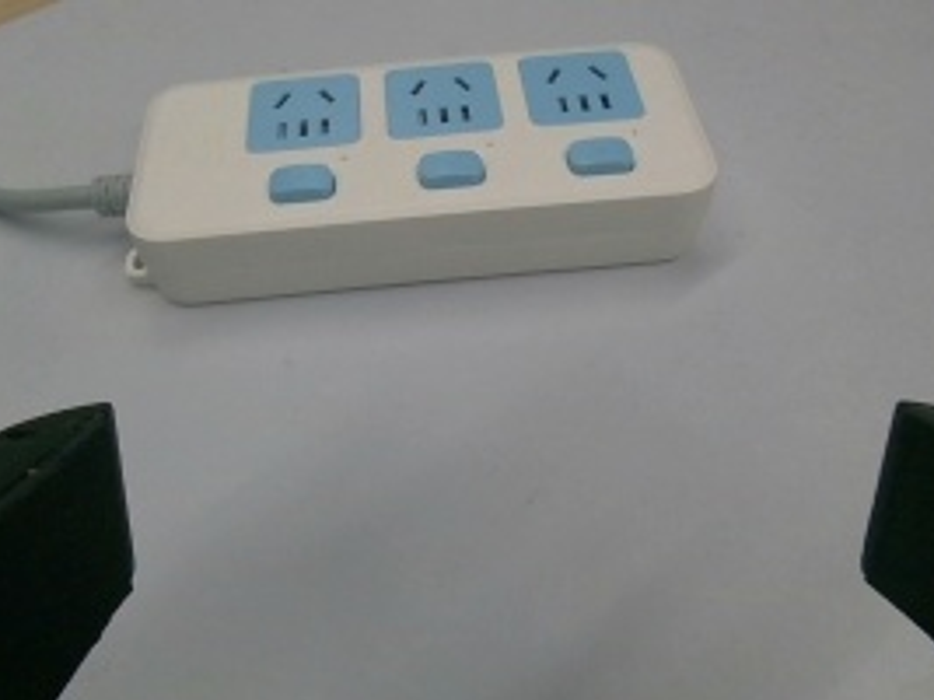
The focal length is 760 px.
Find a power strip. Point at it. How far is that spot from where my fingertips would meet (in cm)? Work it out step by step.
Where the fingertips would meet: pixel (509, 463), depth ~ 11.2 cm
Power strip: pixel (505, 166), depth ~ 21.5 cm
Ahead = object depth - fingertip depth = 21.5 - 11.2 = 10.3 cm
Right of the fingertips ~ 0.9 cm
Down from the fingertips ~ -7.8 cm
Distance = sqrt(ahead**2 + right**2 + down**2) = sqrt(10.3**2 + 0.9**2 + (-7.8)**2) = 13.0 cm
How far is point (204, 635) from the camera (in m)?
0.177
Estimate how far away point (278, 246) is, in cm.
21.2
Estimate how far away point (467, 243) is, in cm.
21.7
